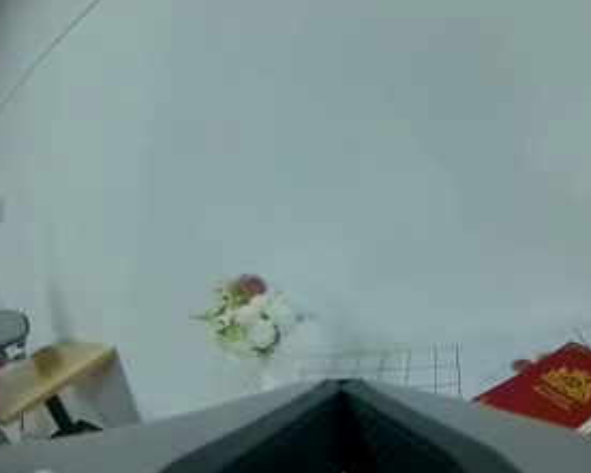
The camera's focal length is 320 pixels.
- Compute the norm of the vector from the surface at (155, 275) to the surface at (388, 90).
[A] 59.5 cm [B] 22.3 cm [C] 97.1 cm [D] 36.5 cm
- C
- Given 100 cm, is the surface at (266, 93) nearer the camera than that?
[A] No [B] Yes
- B
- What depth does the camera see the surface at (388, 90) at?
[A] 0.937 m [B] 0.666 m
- B
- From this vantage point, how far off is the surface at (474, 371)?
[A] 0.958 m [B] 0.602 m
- B
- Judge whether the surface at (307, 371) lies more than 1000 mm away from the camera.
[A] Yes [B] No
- B
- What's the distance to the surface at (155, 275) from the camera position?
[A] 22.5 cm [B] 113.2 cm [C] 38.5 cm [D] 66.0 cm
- B
